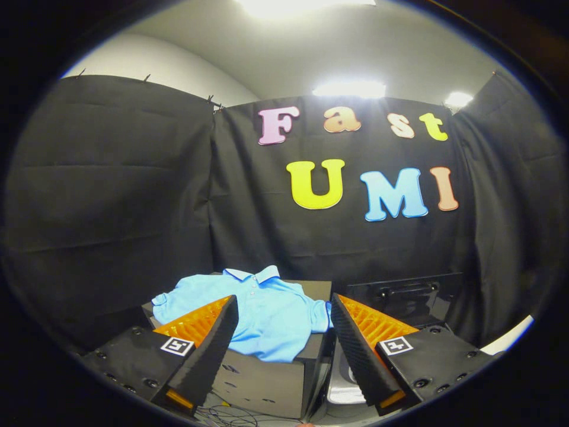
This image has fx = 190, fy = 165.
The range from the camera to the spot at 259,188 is 110.9 centimetres.
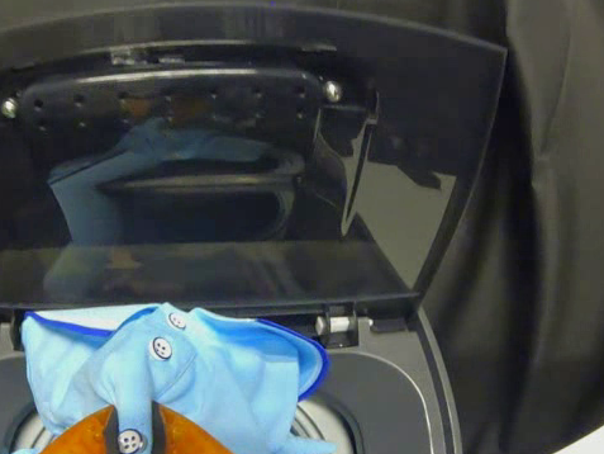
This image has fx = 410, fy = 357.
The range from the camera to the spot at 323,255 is 25.5 centimetres.
